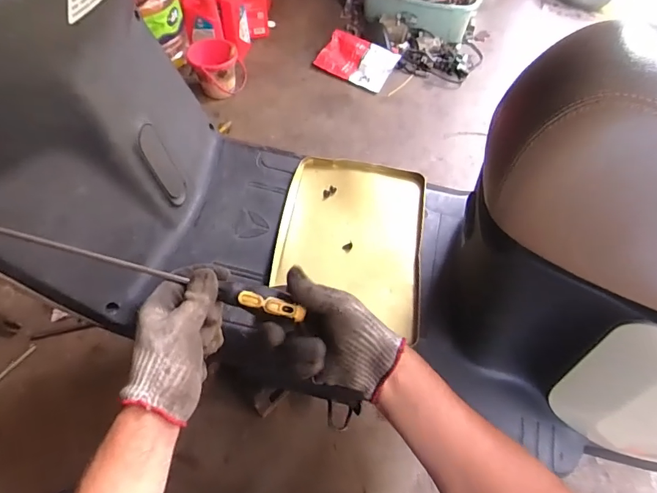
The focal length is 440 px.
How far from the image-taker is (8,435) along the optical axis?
36.06 inches

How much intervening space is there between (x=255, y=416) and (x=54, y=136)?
658 millimetres

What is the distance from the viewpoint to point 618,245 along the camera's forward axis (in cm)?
35.9

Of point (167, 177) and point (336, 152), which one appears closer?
point (167, 177)

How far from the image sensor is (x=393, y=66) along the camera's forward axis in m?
1.632

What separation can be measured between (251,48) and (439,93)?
73.4 centimetres

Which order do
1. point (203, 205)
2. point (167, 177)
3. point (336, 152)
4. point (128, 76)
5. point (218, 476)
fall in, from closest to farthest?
point (128, 76), point (167, 177), point (203, 205), point (218, 476), point (336, 152)

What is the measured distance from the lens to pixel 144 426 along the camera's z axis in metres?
0.363

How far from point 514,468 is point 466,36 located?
74.05 inches

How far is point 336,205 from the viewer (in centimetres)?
69.5

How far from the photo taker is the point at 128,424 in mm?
360

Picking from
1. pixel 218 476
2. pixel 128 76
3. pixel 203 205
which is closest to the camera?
pixel 128 76

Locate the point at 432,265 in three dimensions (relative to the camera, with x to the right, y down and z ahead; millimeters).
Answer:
(157, 28, 646)

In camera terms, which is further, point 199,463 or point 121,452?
point 199,463

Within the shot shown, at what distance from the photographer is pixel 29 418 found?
36.73 inches

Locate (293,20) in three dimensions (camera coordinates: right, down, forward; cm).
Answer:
(-14.5, -94.0, 183.0)

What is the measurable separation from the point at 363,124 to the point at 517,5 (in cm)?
127.4

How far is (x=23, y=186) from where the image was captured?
0.463m

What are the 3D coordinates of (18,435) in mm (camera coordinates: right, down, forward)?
(-621, 380, 918)

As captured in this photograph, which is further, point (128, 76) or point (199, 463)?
point (199, 463)

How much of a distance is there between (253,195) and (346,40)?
1.208 m

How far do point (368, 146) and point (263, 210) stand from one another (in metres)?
0.785

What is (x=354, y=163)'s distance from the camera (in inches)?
29.28
